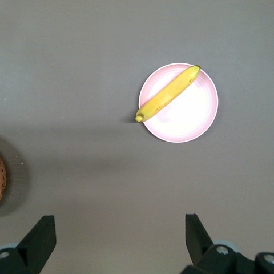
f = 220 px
Euclidean the pink plate at pixel 190,122–the banana at pixel 167,94 - 10.5 cm.
Euclidean the point at 172,41–the point at 227,223 - 51.7 cm.
Euclidean the point at 254,246–the point at 125,257 - 37.7 cm.
Euclidean the point at 164,196–the point at 167,227 - 9.8 cm.
the pink plate at pixel 190,122 depth from viewpoint - 57.4 cm.
the banana at pixel 167,94 depth - 52.6 cm.
